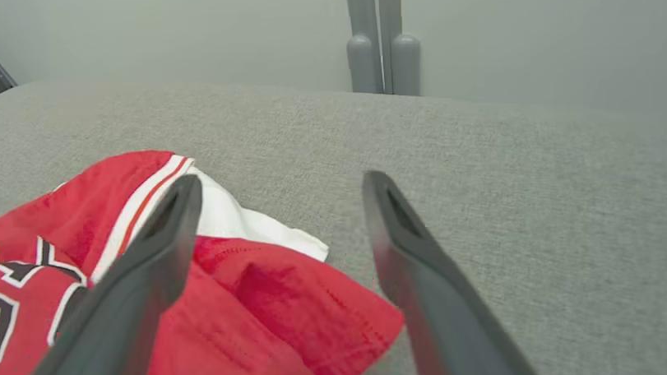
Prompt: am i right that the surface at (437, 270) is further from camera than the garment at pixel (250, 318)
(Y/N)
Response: N.

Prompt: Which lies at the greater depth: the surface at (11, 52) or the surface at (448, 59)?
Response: The surface at (11, 52).

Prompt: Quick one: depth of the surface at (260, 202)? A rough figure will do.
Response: About 0.26 metres.

